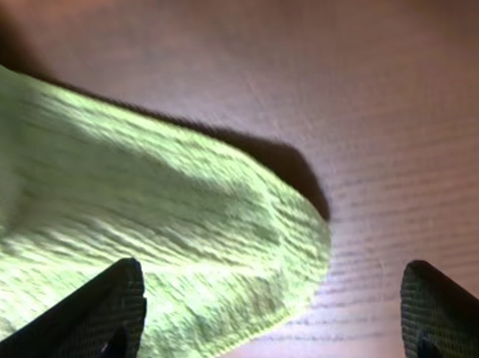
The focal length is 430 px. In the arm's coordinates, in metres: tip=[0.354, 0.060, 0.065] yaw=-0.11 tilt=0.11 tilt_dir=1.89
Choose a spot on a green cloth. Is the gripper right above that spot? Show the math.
Green cloth: pixel (21, 184)
Going straight down, the gripper lands at: (279, 162)
Error right in the image ≈ -0.096 m
Error up in the image ≈ -0.005 m
Image right, in the arm's axes = (cos(yaw), sin(yaw)) = (cos(-0.11), sin(-0.11)) = (0.994, -0.110)
Image up, in the arm's axes = (-sin(yaw), cos(yaw)) = (0.110, 0.994)
Move = error right * image right + error up * image up = -0.096 * (0.994, -0.110) + (-0.005) * (0.110, 0.994) = (-0.096, 0.006) m
Target = tip + move = (0.354, 0.060) + (-0.096, 0.006) = (0.258, 0.066) m
Length of the move = sqrt((-0.096)^2 + 0.006^2) = 0.096 m
Lined up (within 0.02 m)? 0.096 >= 0.02, so no
